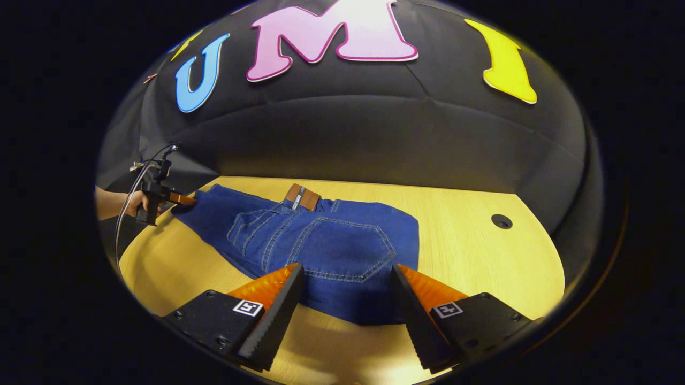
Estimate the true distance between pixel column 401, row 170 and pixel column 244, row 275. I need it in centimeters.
40.4cm.
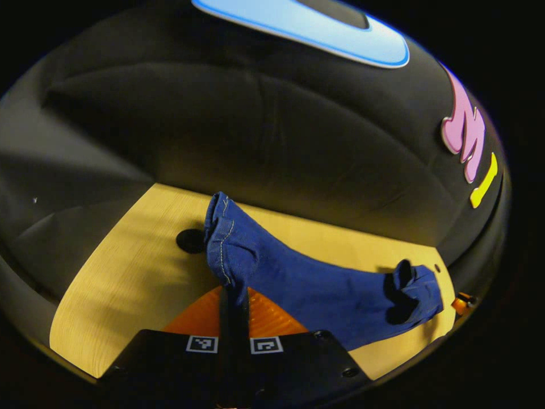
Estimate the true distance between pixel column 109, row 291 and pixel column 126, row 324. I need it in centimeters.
4.7cm.
